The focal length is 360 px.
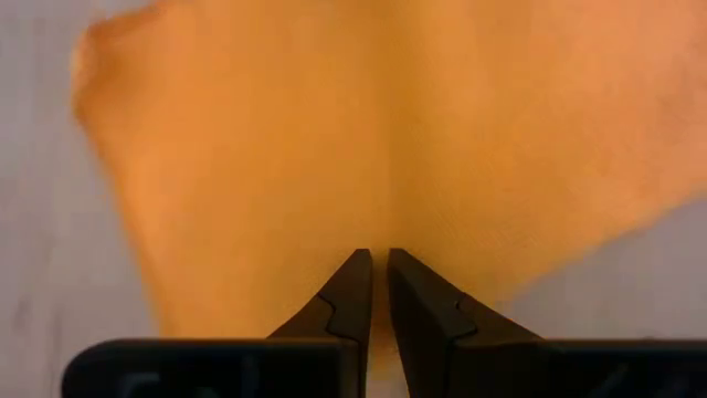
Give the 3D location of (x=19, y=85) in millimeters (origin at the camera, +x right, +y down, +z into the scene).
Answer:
(-130, -45, 139)

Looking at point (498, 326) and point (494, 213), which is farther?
point (494, 213)

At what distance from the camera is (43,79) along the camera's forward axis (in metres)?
0.14

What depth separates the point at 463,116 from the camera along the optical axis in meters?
0.11

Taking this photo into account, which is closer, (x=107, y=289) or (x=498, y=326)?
(x=498, y=326)

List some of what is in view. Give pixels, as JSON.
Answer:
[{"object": "cloth", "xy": [376, 257]}]

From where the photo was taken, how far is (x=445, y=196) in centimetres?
10.5

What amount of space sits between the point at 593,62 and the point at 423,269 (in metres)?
0.08

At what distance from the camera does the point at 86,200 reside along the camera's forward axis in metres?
0.13

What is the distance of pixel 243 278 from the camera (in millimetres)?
114

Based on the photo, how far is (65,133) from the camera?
0.13 meters

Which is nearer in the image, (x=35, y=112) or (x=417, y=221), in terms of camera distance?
(x=417, y=221)

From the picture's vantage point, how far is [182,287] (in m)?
0.12

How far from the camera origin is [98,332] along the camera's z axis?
124mm

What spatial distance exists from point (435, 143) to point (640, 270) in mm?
66

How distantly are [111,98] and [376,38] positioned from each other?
96 mm

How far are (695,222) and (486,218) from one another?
55mm

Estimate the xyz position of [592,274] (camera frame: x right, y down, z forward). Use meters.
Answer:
(0.067, 0.021, 0.100)
